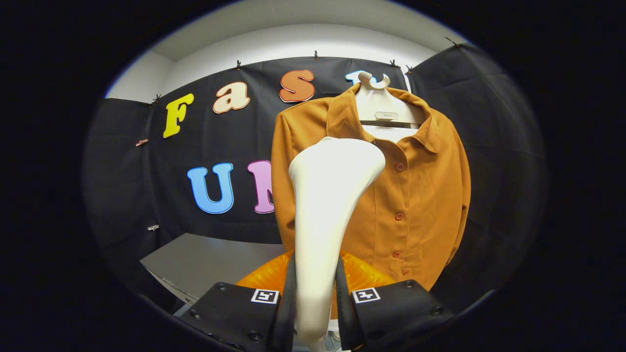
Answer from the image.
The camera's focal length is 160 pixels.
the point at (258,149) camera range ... 0.80 m
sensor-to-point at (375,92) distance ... 0.26 m
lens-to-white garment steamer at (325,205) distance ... 0.11 m
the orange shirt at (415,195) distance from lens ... 0.26 m
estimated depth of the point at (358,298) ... 0.06 m
